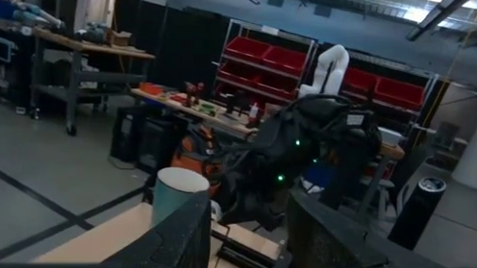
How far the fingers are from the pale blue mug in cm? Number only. 43.4
